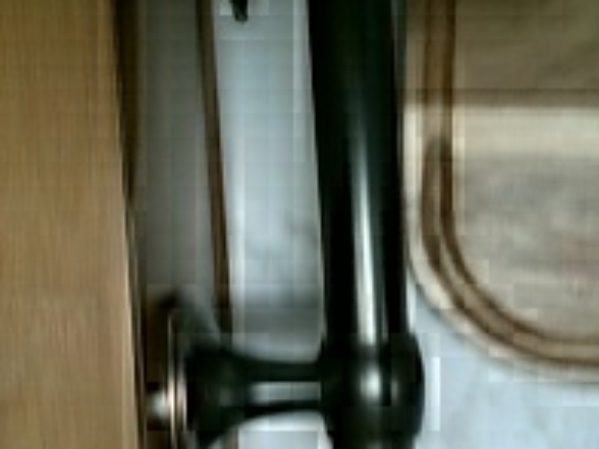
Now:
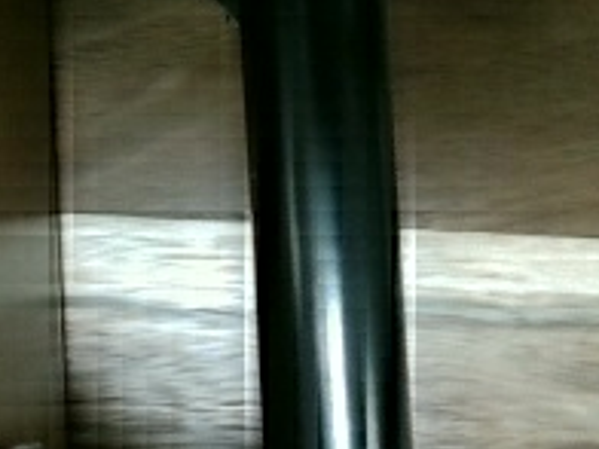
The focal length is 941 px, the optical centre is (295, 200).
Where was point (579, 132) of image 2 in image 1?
out of view
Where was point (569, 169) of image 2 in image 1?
out of view
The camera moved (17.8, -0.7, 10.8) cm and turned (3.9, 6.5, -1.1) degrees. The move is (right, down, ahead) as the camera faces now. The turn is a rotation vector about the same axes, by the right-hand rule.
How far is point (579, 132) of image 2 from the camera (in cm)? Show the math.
Match in image 1: out of view, so can't triangulate
Depth by eye ≈ 20.5 cm
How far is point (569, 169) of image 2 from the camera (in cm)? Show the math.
Match in image 1: out of view, so can't triangulate
Depth by eye ≈ 20.5 cm
